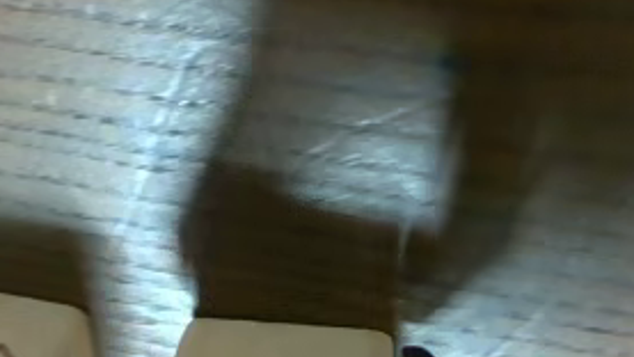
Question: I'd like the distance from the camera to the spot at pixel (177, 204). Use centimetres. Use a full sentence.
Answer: The depth of the spot at pixel (177, 204) is 10 cm.

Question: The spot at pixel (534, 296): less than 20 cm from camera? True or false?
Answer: True

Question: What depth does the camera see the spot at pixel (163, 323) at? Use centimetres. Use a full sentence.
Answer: The spot at pixel (163, 323) sits 11 cm from the camera.

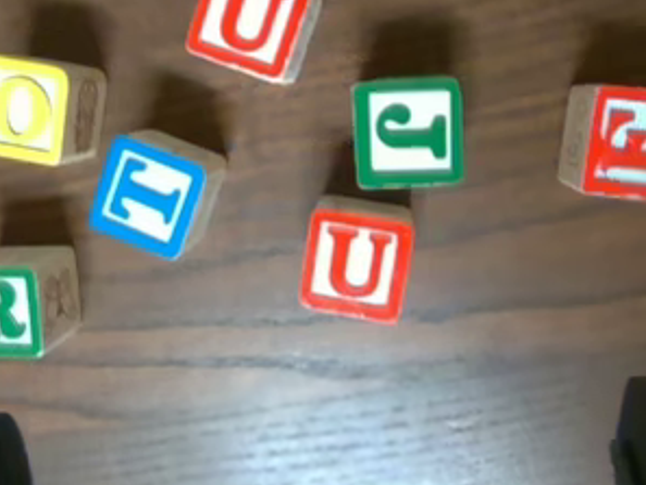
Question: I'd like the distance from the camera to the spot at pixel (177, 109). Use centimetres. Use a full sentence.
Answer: The depth of the spot at pixel (177, 109) is 23 cm.

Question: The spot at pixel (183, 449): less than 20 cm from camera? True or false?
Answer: False

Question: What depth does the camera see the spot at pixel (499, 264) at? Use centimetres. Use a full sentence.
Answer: The spot at pixel (499, 264) sits 24 cm from the camera.

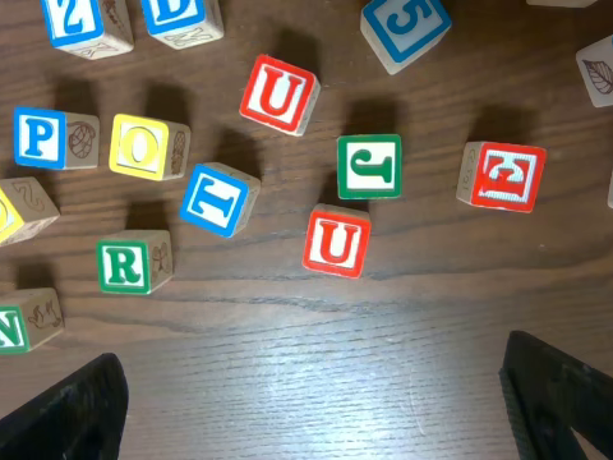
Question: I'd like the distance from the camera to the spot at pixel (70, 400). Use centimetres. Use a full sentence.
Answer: The depth of the spot at pixel (70, 400) is 7 cm.

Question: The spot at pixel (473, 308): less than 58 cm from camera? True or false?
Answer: True

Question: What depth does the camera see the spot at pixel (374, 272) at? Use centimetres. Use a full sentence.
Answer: The spot at pixel (374, 272) sits 24 cm from the camera.

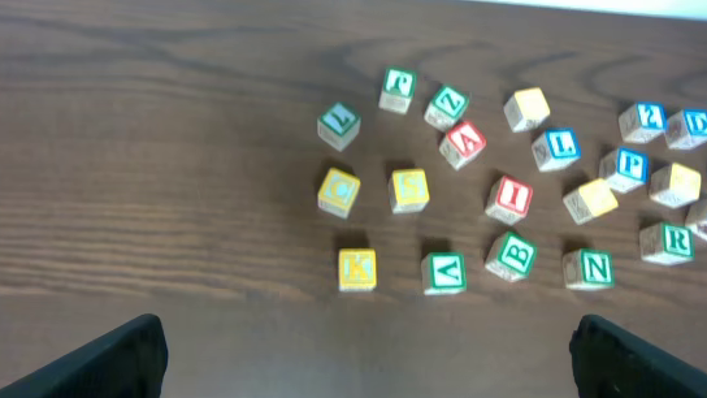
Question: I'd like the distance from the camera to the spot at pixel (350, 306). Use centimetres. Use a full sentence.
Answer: The depth of the spot at pixel (350, 306) is 37 cm.

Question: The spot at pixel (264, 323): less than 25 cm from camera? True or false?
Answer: False

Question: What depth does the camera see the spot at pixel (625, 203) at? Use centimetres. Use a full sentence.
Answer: The spot at pixel (625, 203) sits 42 cm from the camera.

